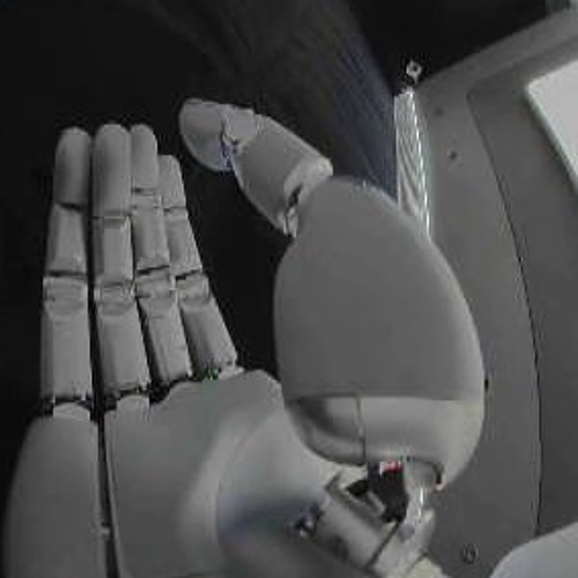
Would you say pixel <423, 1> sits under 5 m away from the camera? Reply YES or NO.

YES

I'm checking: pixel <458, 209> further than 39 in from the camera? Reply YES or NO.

YES

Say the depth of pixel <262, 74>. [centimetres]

98.0 cm

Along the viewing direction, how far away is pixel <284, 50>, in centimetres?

113.2 cm

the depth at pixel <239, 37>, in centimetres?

87.2 cm

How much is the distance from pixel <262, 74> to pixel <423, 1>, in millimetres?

2631 mm

